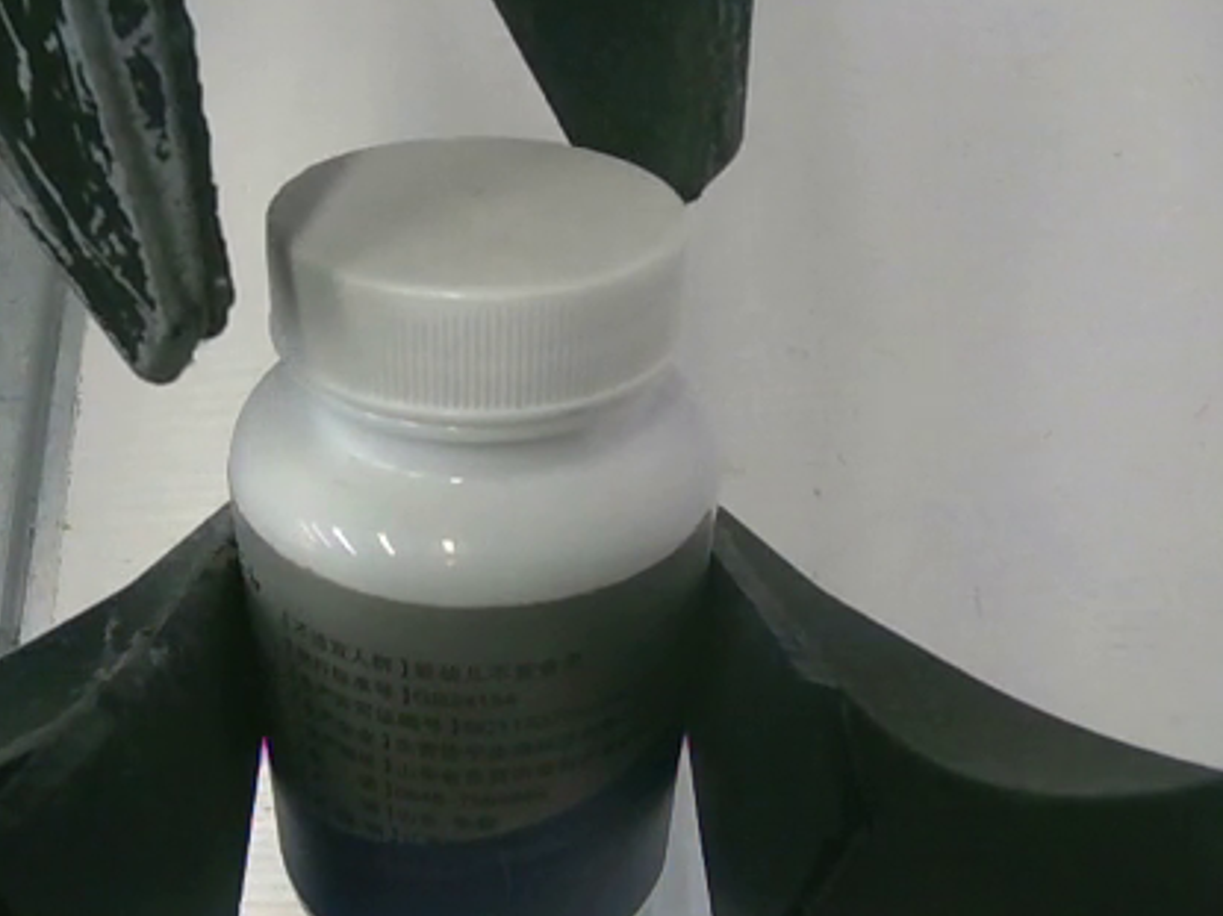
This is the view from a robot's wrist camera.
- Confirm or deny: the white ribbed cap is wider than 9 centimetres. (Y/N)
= N
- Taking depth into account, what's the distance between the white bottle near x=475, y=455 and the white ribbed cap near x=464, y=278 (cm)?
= 1.5
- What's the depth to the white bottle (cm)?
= 9.8
